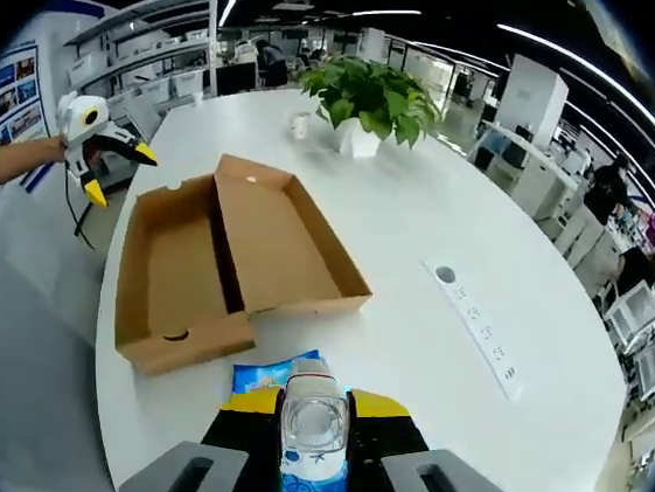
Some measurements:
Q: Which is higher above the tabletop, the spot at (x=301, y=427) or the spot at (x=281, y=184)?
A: the spot at (x=301, y=427)
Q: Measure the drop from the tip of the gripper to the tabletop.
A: 16.3 cm
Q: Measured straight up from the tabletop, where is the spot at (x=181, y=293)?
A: 0.0 cm
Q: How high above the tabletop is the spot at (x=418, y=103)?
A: 21.4 cm
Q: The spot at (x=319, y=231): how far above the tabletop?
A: 3.2 cm
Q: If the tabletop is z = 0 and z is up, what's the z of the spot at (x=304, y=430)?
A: 18.6 cm
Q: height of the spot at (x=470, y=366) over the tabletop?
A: 0.0 cm
